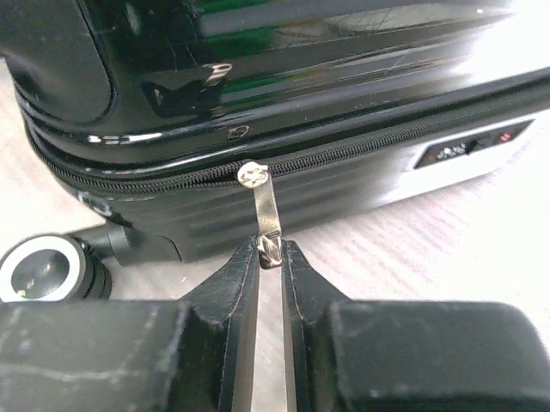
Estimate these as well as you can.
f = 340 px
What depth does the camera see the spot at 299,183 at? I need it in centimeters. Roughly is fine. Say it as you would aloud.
twenty centimetres
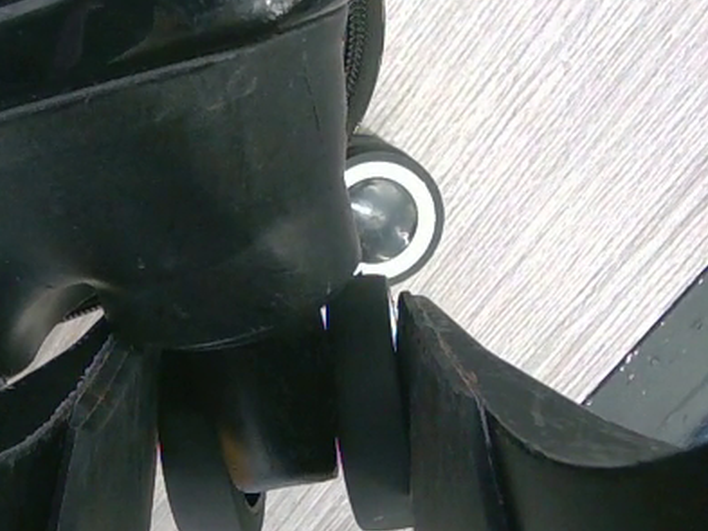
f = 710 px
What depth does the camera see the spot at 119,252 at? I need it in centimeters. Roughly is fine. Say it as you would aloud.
eleven centimetres
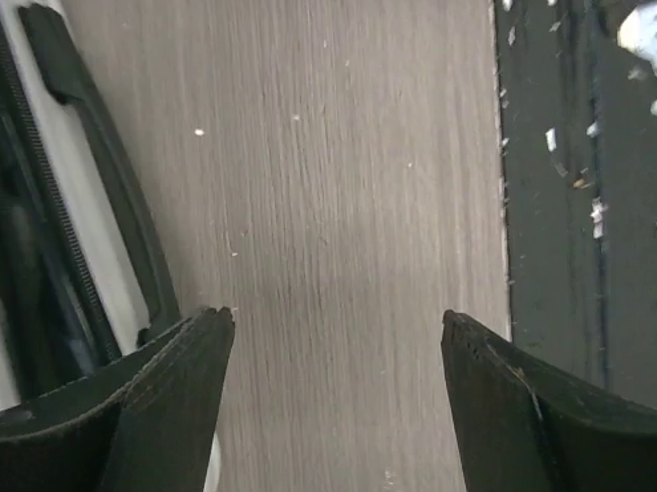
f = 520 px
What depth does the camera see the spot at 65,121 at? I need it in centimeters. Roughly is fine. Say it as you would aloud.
twenty-five centimetres
